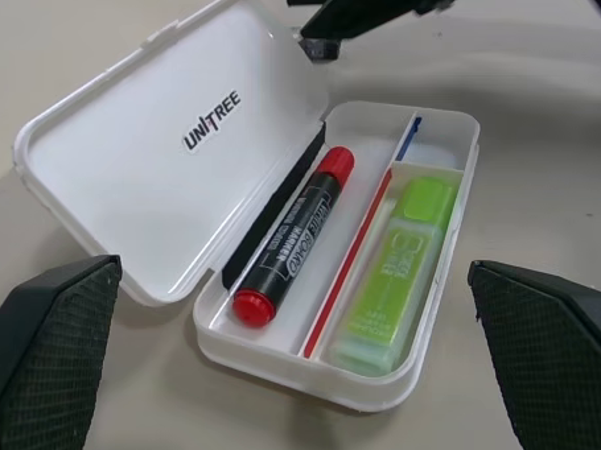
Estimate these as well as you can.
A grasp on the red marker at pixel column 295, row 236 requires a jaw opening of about 1.8 centimetres.
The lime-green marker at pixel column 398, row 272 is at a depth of 20.8 centimetres.
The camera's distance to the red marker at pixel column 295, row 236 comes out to 23.6 centimetres.
